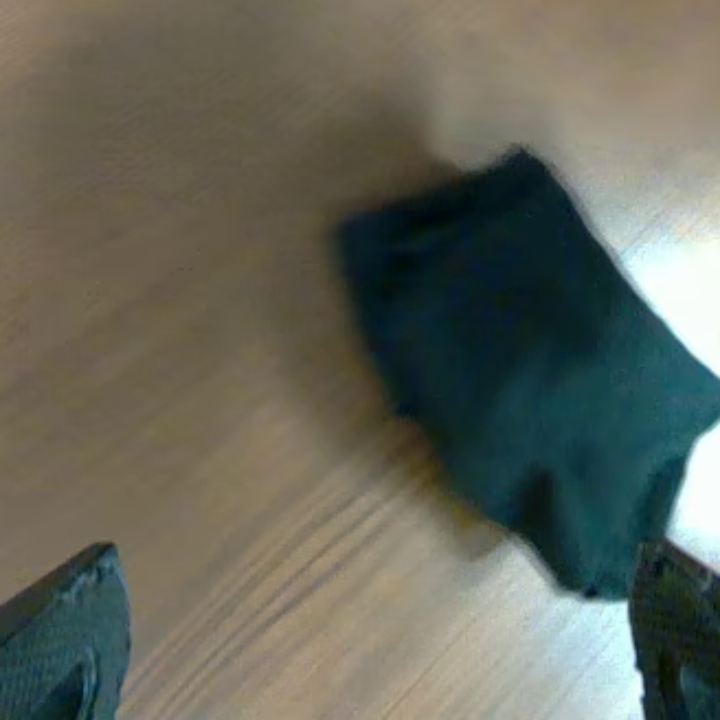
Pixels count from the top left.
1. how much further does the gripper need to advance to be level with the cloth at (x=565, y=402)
21.9 centimeters
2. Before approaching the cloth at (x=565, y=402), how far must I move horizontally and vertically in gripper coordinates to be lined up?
right 8.6 centimeters, down 11.0 centimeters
